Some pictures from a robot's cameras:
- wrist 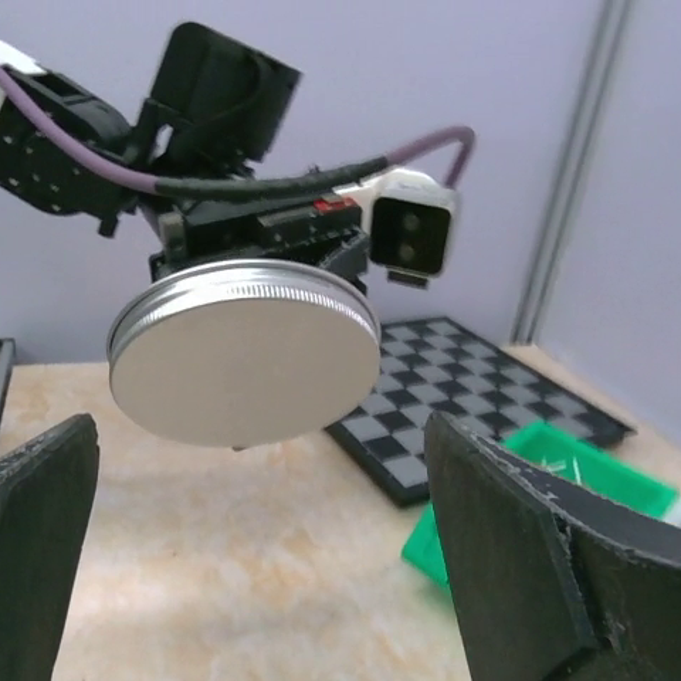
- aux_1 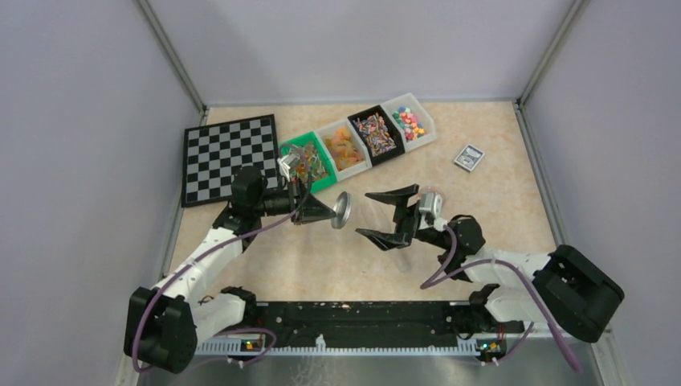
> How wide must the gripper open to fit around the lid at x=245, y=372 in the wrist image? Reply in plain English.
I'd say 7.9 centimeters.
